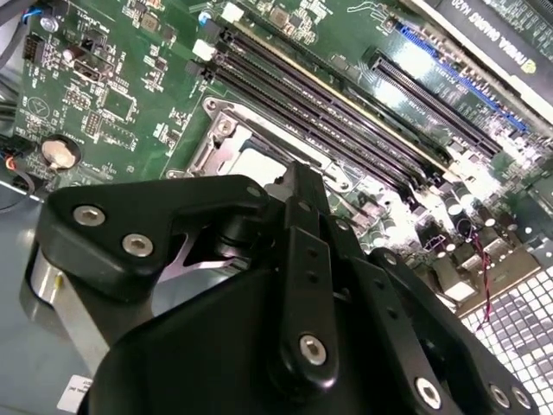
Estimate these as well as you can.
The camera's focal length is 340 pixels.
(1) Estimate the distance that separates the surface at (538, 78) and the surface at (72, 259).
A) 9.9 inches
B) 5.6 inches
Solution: B)
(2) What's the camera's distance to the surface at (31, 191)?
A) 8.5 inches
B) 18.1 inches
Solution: A)
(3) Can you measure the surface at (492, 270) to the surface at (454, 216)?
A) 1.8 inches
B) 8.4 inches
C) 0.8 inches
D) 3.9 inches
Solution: A)
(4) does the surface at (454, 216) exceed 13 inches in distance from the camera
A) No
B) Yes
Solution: A)
